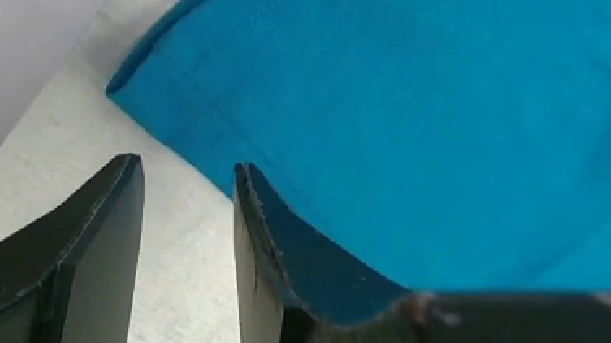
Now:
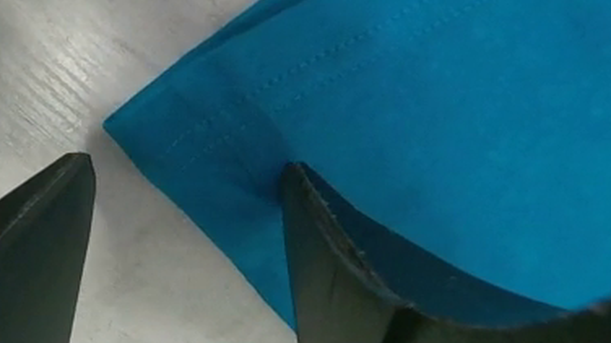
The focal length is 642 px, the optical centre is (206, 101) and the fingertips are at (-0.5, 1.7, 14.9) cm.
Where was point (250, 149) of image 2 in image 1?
[216, 89]
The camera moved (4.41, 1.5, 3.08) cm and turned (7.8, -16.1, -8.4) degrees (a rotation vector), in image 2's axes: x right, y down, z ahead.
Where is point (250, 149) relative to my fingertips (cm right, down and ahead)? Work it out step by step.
In image 1: (216, 89)
Lens distortion: small
Without the rotation = (216, 89) rotated by (-7.8, 16.1, 8.4) degrees = (398, 194)
Shift in x = 398 - 250 = 148 px
Pixels from centre = 398 - 206 = 192 px
Depth = (focal length × move right - pixels from centre × move ahead) / shift = (642 × 4.41 - 192 × 3.08) / 148 = (2831.22 - 591.36) / 148 = 2239.86 / 148 = 15.1 cm
Right of the camera = (x - centre x) × depth / focal length = (250 - 206) × 15.1 / 642 = 1.0 cm
Down from the camera = (y - centre y) × depth / focal length = (149 - 101) × 15.1 / 642 = 1.1 cm
Offset = (right, down, depth) - fingertips = (1.0, 1.1, 15.1) - (-0.5, 1.7, 14.9) = (1.5, -0.6, 0.2) cm
Between the fingers? maybe
